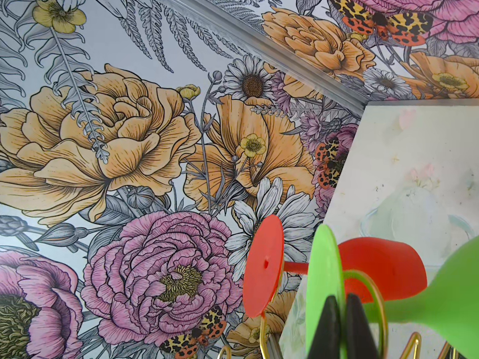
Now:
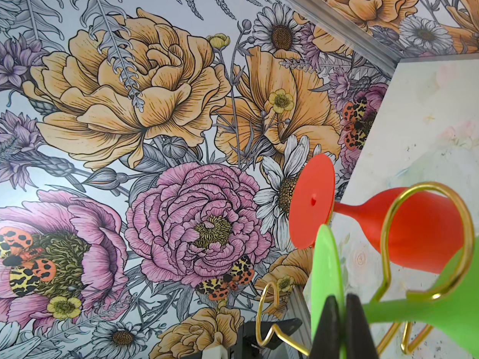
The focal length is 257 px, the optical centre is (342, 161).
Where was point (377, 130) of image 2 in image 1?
[349, 170]
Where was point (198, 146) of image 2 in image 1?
[166, 194]
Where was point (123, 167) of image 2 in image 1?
[83, 221]
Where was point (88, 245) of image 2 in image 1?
[38, 309]
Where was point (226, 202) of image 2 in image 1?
[195, 251]
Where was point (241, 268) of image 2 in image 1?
[211, 320]
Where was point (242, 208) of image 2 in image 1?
[213, 255]
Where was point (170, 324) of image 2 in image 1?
out of view
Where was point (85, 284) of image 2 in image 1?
[31, 354]
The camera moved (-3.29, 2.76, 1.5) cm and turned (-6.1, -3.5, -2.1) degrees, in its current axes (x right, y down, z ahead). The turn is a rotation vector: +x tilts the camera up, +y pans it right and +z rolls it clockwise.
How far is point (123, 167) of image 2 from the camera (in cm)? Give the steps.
Match in image 1: (83, 221)
Lens distortion: small, but non-square pixels can throw off triangulation
Depth ≈ 56.9 cm
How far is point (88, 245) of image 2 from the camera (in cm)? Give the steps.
Match in image 1: (38, 309)
Lens distortion: small, but non-square pixels can throw off triangulation
Depth ≈ 58.3 cm
